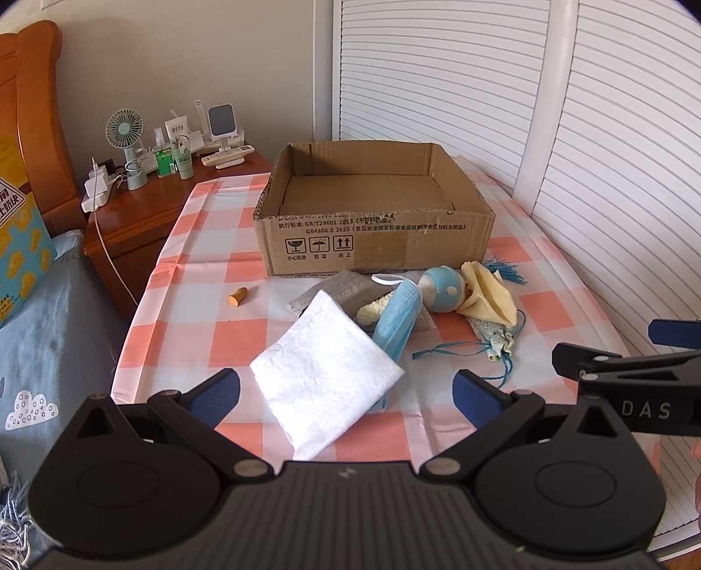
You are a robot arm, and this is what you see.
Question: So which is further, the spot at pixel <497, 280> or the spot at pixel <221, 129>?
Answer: spot at pixel <221, 129>

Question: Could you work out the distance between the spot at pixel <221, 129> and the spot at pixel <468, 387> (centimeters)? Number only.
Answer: 81.5

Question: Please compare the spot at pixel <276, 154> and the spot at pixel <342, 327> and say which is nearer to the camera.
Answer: spot at pixel <342, 327>

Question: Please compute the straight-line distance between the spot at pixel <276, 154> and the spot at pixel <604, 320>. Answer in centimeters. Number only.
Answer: 109.0

